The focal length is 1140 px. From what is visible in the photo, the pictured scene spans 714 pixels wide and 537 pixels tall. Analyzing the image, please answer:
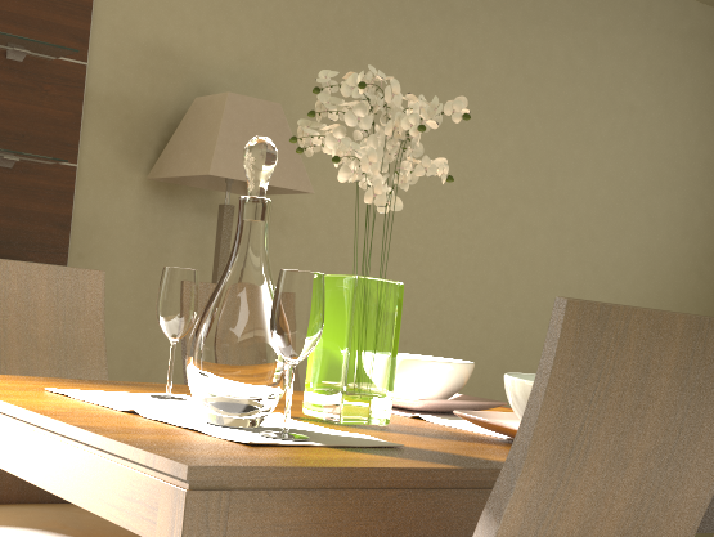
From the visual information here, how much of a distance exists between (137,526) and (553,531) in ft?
1.59

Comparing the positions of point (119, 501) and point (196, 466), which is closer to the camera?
point (196, 466)

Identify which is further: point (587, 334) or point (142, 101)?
point (142, 101)

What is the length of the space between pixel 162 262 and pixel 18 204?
701 millimetres

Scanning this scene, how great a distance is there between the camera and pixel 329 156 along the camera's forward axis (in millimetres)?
5341

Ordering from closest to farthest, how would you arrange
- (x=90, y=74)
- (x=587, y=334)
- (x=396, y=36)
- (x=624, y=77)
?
(x=587, y=334), (x=90, y=74), (x=396, y=36), (x=624, y=77)

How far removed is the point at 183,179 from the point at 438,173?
2.89 m

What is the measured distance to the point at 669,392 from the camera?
133cm

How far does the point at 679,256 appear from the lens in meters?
7.00

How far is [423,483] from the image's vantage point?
148 centimetres

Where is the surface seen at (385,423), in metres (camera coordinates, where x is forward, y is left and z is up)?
(1.96, -0.05, -0.27)

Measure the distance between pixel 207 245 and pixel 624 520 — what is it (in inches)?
146

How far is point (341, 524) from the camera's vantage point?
139 centimetres

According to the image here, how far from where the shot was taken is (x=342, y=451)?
1541 millimetres

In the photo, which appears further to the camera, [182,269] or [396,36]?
[396,36]

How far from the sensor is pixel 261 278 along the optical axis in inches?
64.8

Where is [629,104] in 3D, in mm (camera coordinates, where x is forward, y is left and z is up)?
(6652, -1518, 909)

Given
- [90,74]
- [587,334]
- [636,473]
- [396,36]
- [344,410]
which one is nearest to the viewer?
[587,334]

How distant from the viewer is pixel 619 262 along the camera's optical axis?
6.66 m

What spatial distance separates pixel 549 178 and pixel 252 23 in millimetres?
2010

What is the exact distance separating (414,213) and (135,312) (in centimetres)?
160

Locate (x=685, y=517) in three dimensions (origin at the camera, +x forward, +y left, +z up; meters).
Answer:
(1.43, -0.40, -0.31)

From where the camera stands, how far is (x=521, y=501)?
1.24m
